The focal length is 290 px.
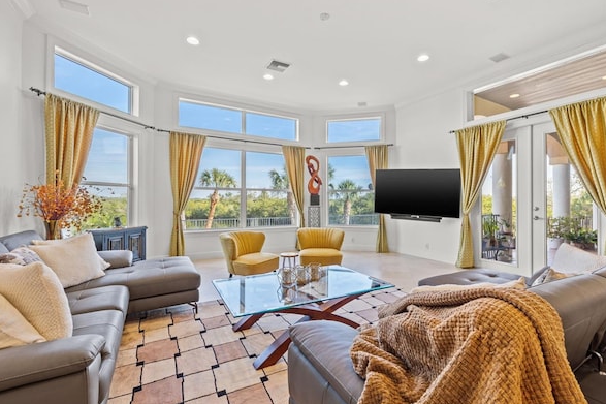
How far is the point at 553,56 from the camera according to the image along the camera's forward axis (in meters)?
3.68

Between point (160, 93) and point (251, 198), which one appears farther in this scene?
point (251, 198)

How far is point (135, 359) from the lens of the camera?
217 cm

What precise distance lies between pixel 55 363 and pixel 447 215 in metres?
5.02

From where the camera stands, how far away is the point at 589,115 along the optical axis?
132 inches

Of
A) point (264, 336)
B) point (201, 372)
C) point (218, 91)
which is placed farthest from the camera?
point (218, 91)

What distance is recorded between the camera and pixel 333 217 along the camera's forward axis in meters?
6.68

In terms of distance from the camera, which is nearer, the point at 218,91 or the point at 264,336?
the point at 264,336

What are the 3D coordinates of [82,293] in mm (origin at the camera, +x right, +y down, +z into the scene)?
(-1744, 725, 2334)

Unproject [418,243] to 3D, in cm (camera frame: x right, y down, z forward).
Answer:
(231, 82, 563)

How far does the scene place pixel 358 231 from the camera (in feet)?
21.2

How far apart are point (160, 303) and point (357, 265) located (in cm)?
322

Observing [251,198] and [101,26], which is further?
[251,198]

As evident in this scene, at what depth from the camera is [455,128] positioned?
494 cm

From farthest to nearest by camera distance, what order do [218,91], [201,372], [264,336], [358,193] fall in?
[358,193]
[218,91]
[264,336]
[201,372]

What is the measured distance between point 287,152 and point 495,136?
3.85m

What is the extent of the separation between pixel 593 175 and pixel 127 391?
199 inches

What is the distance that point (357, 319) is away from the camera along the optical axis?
278cm

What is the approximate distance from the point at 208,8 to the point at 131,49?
1593 millimetres

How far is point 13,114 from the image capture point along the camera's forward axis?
123 inches

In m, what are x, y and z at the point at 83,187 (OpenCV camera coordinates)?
(-3.06, -0.21, 4.09)

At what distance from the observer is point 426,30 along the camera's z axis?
3410mm

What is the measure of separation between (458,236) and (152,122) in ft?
18.6
